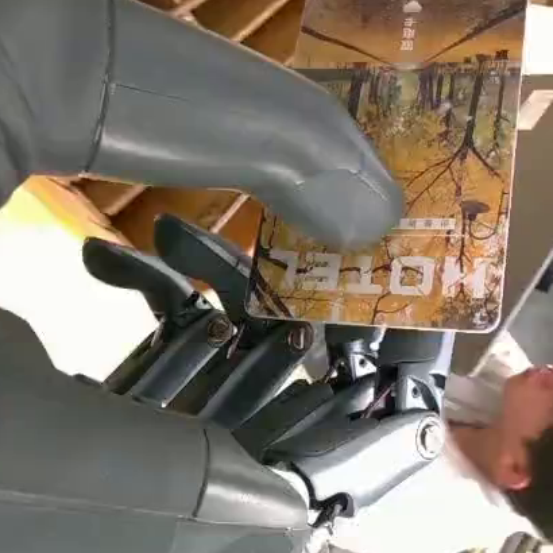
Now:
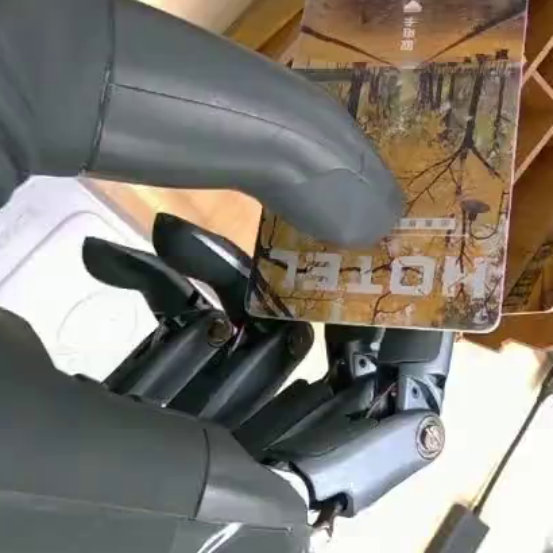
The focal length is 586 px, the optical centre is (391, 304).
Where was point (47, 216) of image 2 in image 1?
out of view
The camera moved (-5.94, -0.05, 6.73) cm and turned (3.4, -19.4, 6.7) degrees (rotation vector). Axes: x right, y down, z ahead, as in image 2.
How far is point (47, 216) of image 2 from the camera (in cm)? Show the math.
Match in image 1: out of view, so can't triangulate
Estimated depth ≈ 21.3 cm
